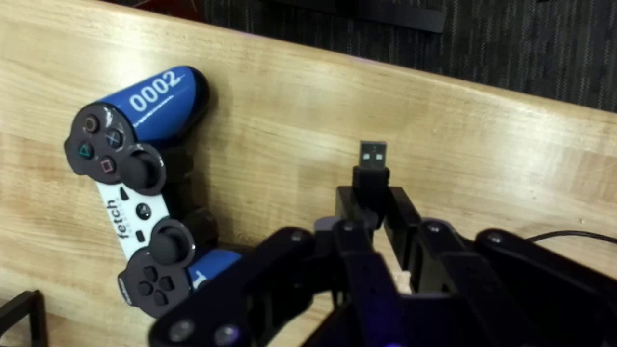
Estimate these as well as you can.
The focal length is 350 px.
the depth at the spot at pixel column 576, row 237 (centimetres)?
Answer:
Somewhere near 22.6 cm.
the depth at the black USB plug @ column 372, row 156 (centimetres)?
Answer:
Somewhere near 16.6 cm.
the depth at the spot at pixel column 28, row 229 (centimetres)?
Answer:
Somewhere near 27.1 cm.
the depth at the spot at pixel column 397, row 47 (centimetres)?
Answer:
Somewhere near 113.4 cm.
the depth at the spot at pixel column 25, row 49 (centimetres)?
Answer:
Somewhere near 24.8 cm.
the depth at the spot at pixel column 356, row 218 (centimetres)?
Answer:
Somewhere near 13.6 cm.
